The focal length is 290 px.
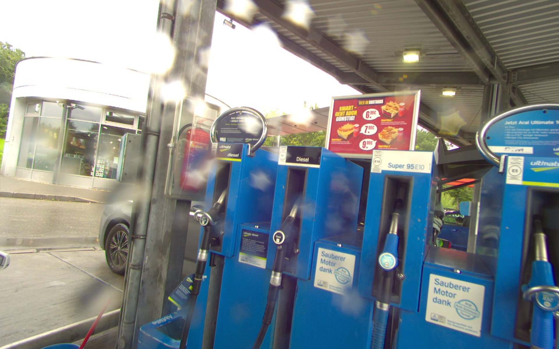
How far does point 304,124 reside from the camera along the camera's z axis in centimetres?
1426

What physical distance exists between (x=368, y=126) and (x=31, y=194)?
11194mm

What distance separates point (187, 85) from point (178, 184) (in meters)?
0.69

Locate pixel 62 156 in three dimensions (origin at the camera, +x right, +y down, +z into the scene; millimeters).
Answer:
(-9797, -1140, 12912)

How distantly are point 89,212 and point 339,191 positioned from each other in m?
8.97

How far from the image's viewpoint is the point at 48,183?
1294cm

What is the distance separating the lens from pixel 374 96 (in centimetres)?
138

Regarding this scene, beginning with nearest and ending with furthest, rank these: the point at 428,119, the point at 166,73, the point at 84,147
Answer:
the point at 428,119 < the point at 166,73 < the point at 84,147

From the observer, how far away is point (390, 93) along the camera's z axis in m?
1.32

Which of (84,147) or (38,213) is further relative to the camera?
(84,147)

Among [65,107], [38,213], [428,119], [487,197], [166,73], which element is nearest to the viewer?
[487,197]

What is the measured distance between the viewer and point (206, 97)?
1.95m

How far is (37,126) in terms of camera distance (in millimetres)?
14442

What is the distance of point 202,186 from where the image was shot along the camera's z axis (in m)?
1.87

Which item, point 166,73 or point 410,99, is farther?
point 166,73

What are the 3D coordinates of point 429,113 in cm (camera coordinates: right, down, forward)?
(63, -28, 123)

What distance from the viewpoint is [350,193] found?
1483mm

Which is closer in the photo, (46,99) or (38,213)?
(38,213)

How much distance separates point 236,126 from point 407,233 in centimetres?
157

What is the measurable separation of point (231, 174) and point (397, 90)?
2.80 ft

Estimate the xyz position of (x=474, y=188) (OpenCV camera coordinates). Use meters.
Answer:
(0.85, 0.02, 1.26)

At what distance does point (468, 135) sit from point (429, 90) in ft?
50.4

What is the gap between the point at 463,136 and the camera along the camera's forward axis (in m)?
13.9
